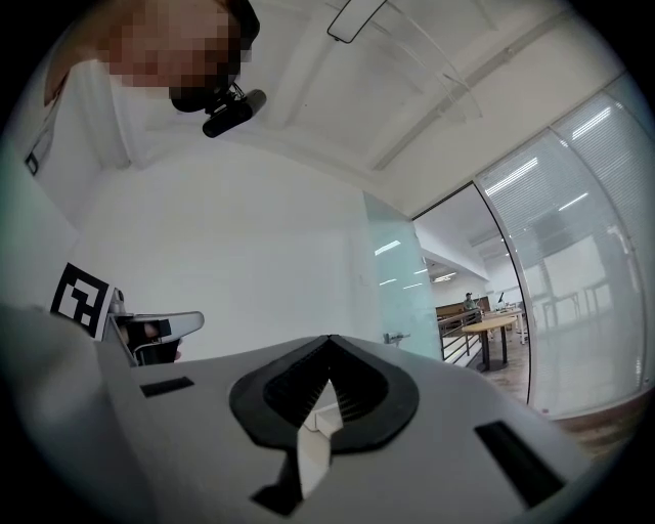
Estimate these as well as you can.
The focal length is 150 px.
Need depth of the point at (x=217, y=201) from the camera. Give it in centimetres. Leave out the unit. 79.2
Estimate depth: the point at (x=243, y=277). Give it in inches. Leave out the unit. 29.7
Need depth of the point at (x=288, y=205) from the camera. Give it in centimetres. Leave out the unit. 104.6
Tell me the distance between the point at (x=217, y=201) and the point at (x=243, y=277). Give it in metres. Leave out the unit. 0.513
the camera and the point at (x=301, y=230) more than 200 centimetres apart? No.
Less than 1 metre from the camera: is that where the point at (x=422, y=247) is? No.
